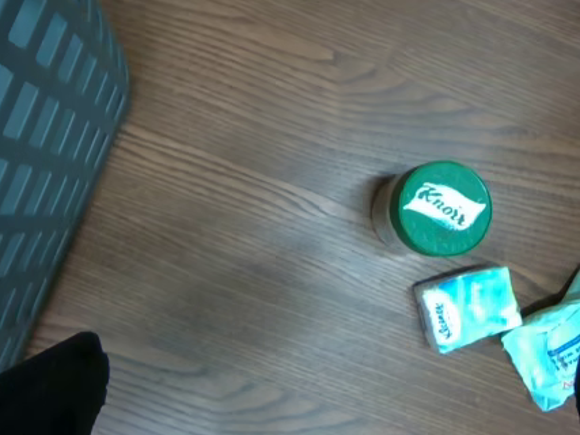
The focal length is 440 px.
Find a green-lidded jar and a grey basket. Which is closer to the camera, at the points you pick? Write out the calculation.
Green-lidded jar: pixel (432, 203), depth: about 29.4 cm
Grey basket: pixel (7, 71), depth: about 17.9 cm
Depths: 17.9 < 29.4
Answer: grey basket
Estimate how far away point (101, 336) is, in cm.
35.0
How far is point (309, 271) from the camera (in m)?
0.369
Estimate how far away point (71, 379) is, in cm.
8.3
